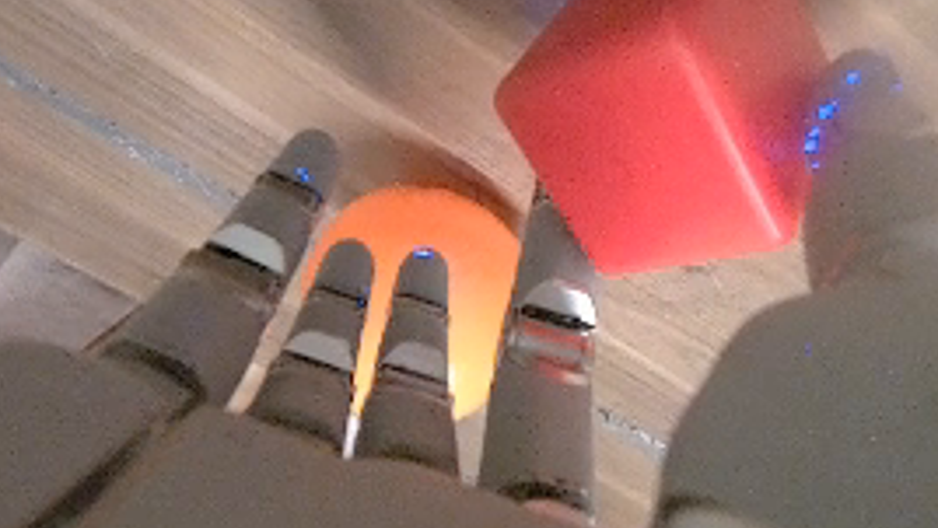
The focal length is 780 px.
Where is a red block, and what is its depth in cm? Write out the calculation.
Location: (656, 89)
Edge pixels: (543, 183), (818, 46)
Span in pixels = sqrt((818 - 543)^2 + (183 - 46)^2) = 307 px
True span ≈ 5.0 cm
Distance = focal length * true span / span in pixels = 780 * 5.0 / 307 = 12.7 cm
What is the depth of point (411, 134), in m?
0.24
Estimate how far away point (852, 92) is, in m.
0.12
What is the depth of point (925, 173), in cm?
8.8
